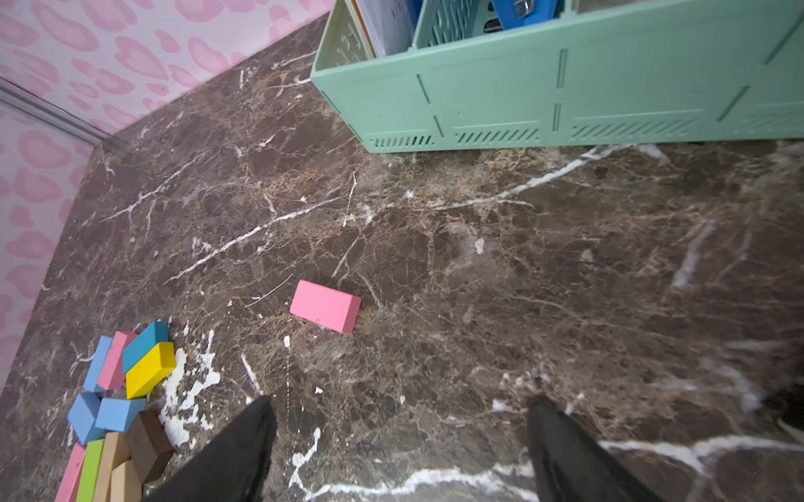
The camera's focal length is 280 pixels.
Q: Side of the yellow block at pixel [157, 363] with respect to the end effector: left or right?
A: left
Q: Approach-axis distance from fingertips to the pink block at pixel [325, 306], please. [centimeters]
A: 12.9 centimeters
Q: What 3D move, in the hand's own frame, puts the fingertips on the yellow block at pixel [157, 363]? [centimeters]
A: left 26.5 centimeters, down 15.1 centimeters, forward 15.9 centimeters
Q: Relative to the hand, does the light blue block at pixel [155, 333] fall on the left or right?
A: left
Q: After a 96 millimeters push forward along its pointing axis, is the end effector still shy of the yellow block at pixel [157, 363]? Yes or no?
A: yes
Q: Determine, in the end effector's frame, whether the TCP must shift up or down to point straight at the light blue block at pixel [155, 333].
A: down
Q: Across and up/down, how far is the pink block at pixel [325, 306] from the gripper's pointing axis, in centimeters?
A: left 6.3 centimeters, down 5.5 centimeters
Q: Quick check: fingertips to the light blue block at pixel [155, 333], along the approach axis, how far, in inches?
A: 7.4 inches
